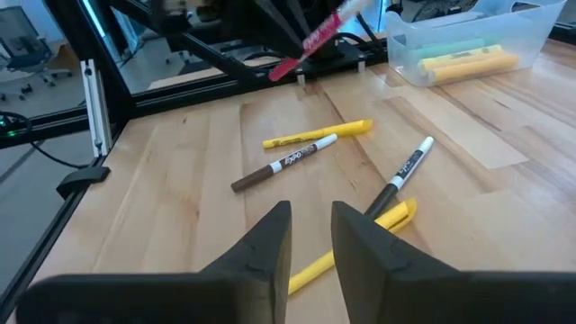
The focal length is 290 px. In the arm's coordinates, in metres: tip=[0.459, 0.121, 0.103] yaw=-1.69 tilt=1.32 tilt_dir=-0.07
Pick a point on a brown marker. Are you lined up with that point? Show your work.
Brown marker: pixel (283, 164)
Spot straight below the gripper: below the image
Offset right in the image: about -0.033 m
Offset up in the image: about 0.180 m
Image right, in the arm's axes = (cos(yaw), sin(yaw)) = (cos(-1.69), sin(-1.69)) = (-0.119, -0.993)
Image up, in the arm's axes = (-sin(yaw), cos(yaw)) = (0.993, -0.119)
Move = offset right * image right + offset up * image up = -0.033 * (-0.119, -0.993) + 0.180 * (0.993, -0.119) = (0.183, 0.011) m
Target = tip + move = (0.459, 0.121) + (0.183, 0.011) = (0.642, 0.132) m
Length of the move = sqrt(0.183^2 + 0.011^2) = 0.183 m
Lined up (within 0.02 m)? 0.183 >= 0.02, so no
